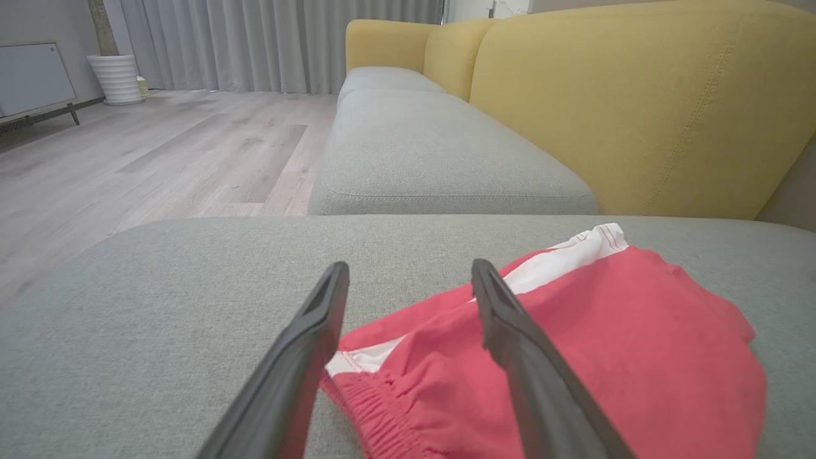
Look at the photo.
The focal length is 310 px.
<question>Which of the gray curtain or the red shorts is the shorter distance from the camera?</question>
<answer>Closer: the red shorts</answer>
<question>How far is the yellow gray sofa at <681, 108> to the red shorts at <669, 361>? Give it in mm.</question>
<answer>Estimated: 518 millimetres.</answer>
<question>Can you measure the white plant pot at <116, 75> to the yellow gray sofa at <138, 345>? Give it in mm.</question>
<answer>Estimated: 3337 millimetres.</answer>
